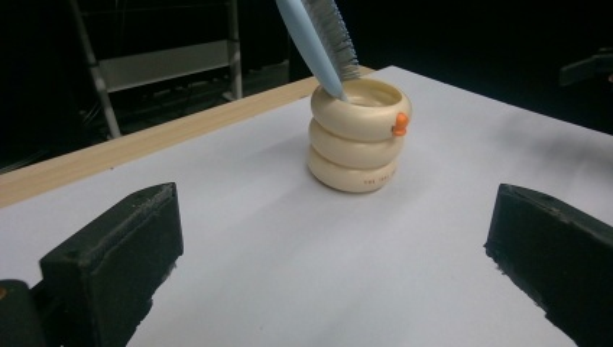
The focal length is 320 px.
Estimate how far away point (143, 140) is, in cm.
42.8
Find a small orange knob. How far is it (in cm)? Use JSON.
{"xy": [399, 129], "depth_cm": 29.1}
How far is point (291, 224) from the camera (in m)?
0.300
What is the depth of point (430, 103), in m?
0.563
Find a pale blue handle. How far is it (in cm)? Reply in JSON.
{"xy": [305, 32], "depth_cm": 23.9}
